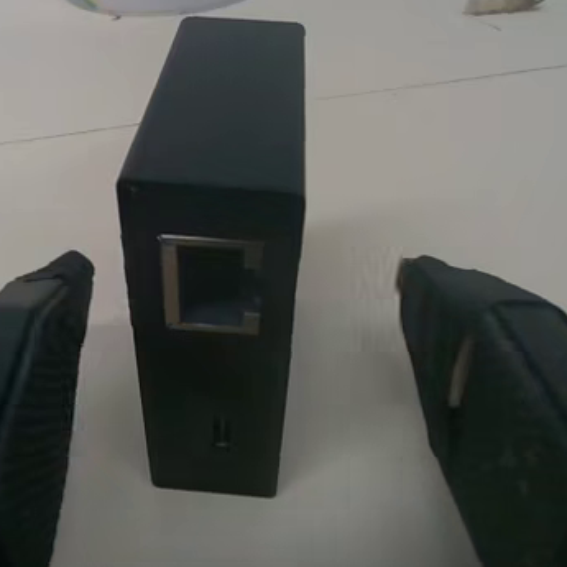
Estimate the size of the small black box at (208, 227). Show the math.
Real size ≈ 8.1 cm
Endpoints: (188, 488), (224, 20)
Size in pixels = √((224 - 188)² + (488 - 20)²) = 469 px
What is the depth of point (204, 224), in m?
0.076
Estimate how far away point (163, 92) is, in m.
0.094
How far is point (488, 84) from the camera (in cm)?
21.7
